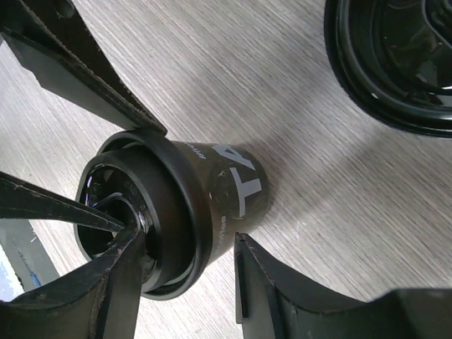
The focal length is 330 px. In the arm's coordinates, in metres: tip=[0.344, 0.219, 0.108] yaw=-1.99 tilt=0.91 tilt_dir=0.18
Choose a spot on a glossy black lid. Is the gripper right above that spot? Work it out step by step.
Glossy black lid: pixel (394, 49)
Spot straight below the gripper: (187, 240)
Gap right in the picture ~ 0.073 m
Gap up in the picture ~ 0.077 m
Picture right, in the arm's axes = (cos(yaw), sin(yaw)) = (cos(-1.99), sin(-1.99)) = (-0.407, -0.913)
Picture up, in the arm's axes = (-sin(yaw), cos(yaw)) = (0.913, -0.407)
Move = gap right * picture right + gap up * picture up = 0.073 * (-0.407, -0.913) + 0.077 * (0.913, -0.407) = (0.041, -0.098) m
New position = tip + move = (0.344, 0.219) + (0.041, -0.098) = (0.385, 0.121) m
Length of the move = sqrt(0.041**2 + (-0.098)**2) = 0.106 m
Lined up (within 0.02 m)? 0.106 >= 0.02, so no
